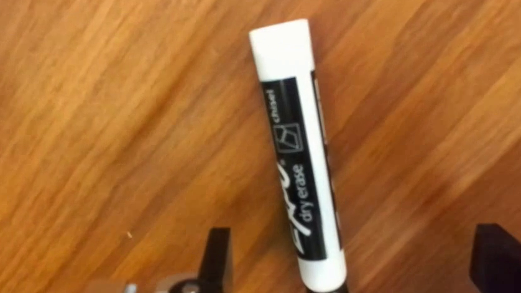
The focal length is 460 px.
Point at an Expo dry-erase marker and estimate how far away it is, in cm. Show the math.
Location: (304, 165)
Opposite edges: (282, 188), (331, 179)
Size in the image = √((331 - 282)² + (188 - 179)²) = 50 px
Actual size ≈ 1.7 cm
Depth = focal length × actual size / size in the image = 460 × 1.7 / 50 = 15.6 cm
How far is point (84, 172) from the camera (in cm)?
16.9
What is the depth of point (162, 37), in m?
0.152
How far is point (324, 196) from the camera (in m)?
0.156
